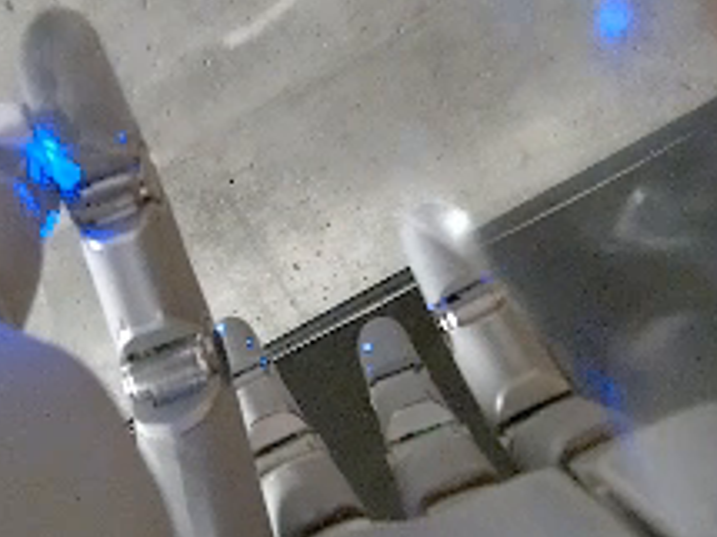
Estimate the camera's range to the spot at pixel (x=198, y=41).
Roughly 77.0cm
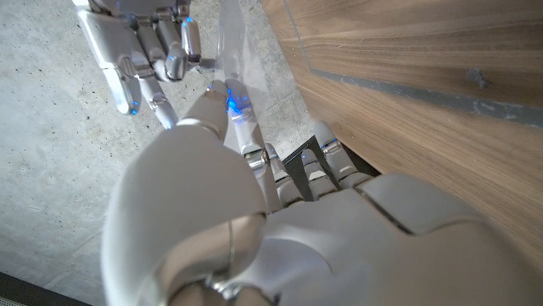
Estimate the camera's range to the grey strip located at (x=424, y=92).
Roughly 24.3cm
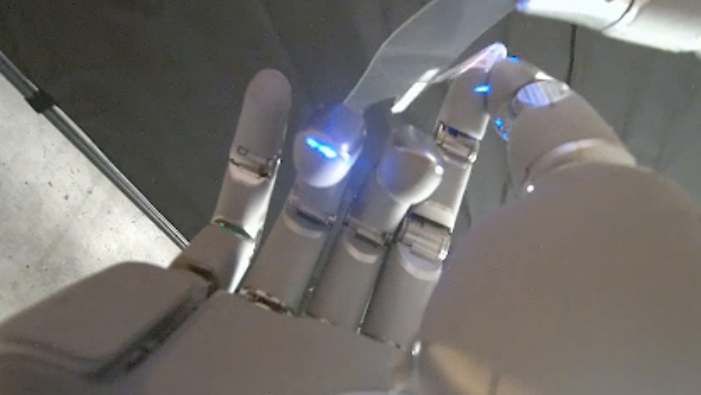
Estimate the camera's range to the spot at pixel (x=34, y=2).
Roughly 49.4cm
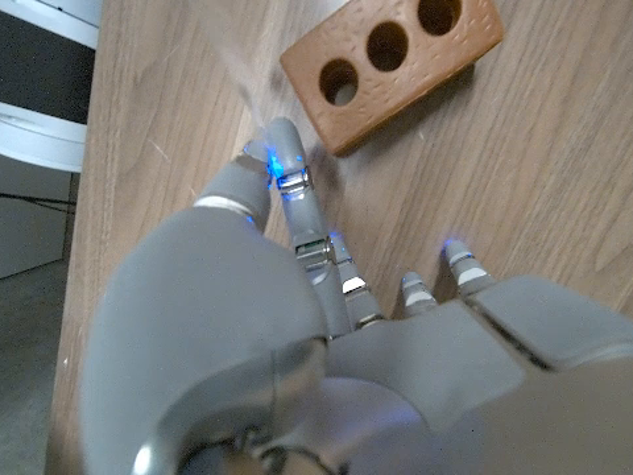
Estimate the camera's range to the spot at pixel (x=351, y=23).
Roughly 14.4cm
